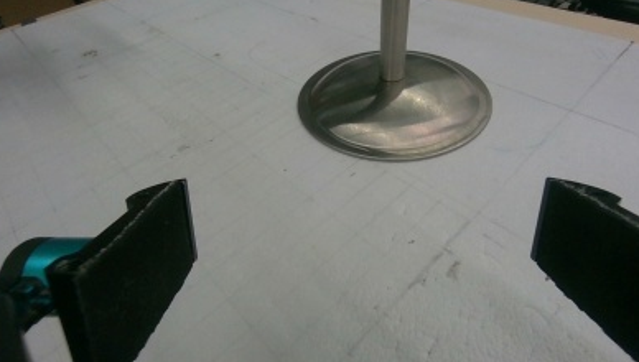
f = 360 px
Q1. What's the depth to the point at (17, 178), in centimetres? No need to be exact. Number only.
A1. 26

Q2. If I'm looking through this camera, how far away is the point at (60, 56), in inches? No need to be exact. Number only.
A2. 16

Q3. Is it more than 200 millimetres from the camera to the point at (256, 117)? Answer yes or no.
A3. yes

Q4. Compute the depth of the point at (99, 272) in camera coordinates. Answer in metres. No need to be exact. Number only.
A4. 0.06

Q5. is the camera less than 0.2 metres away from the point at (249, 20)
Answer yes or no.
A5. no

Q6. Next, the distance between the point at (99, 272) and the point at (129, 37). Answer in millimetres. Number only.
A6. 444

